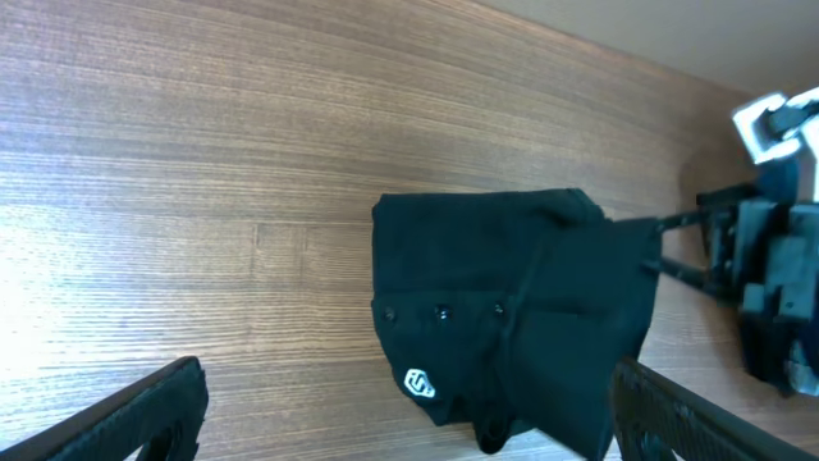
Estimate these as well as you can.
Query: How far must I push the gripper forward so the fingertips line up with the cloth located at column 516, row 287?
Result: 20.0 centimeters
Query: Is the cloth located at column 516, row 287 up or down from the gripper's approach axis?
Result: down
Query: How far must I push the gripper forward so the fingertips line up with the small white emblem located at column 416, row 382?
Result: 16.5 centimeters
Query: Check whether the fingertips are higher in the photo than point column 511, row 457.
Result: yes
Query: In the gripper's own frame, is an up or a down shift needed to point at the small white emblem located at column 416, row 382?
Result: down
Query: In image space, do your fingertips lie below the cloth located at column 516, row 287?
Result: yes
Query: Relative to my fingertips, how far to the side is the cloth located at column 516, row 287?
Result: 8.3 centimeters right
